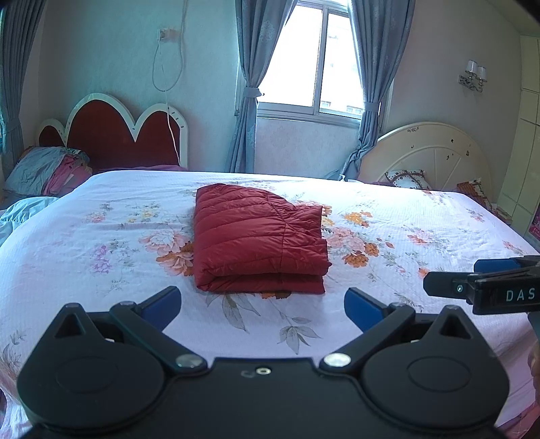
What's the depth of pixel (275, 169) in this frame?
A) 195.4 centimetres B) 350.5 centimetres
A
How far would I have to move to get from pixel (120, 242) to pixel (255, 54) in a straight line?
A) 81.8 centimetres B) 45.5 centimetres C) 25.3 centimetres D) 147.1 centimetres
D
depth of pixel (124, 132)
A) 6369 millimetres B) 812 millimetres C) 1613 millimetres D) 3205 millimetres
C
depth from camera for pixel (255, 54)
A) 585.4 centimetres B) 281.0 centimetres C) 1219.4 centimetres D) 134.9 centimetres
D
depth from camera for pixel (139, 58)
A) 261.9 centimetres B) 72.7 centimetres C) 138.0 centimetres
C
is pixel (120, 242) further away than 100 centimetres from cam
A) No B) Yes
A
